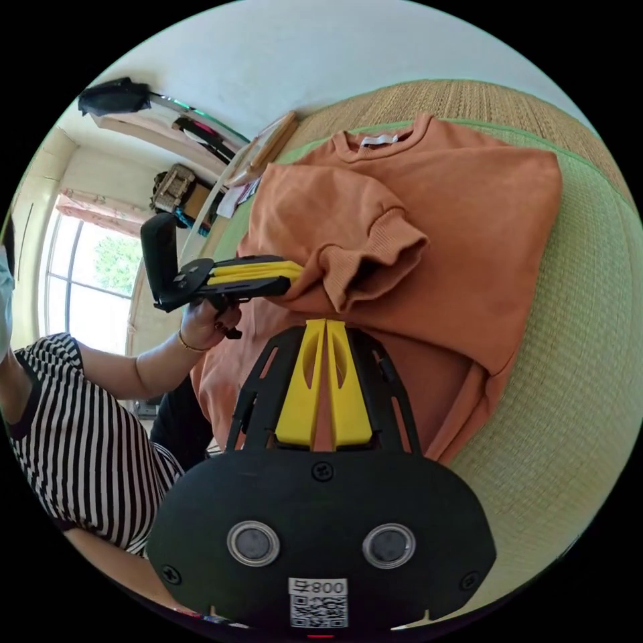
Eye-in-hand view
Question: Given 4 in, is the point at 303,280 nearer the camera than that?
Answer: no

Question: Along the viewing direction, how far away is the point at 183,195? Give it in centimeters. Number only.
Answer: 139.8

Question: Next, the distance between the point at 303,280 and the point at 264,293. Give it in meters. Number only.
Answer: 0.040

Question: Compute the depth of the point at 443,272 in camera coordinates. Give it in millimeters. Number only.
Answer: 147

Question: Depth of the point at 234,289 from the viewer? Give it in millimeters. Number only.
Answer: 165

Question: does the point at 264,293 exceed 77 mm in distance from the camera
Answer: yes

